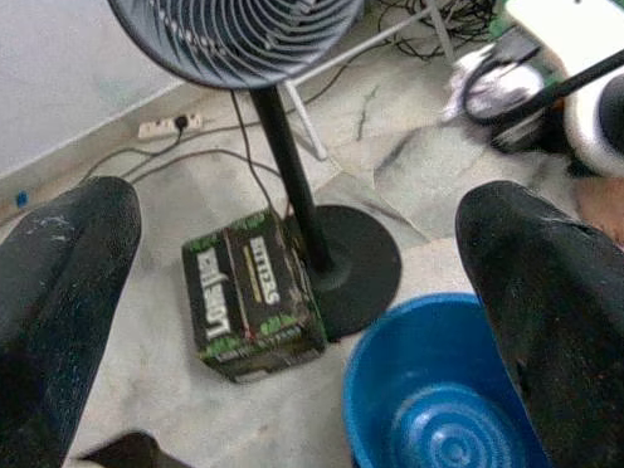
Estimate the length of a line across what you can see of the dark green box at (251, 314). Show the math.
Physical size: about 25.5 cm
Endpoints: (224, 230), (271, 372)
Size in the image = sqrt((271 - 224)^2 + (372 - 230)^2) = 150 px
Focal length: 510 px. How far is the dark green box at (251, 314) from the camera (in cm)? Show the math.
Depth = focal length * physical size / size in the image = 510 * 25.5 / 150 = 86.7 cm
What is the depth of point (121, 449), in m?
0.46
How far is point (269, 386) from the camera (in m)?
0.88
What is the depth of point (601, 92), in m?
0.27
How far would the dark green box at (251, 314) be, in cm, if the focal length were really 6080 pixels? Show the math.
Depth = focal length * physical size / size in the image = 6080 * 25.5 / 150 = 1033.6 cm
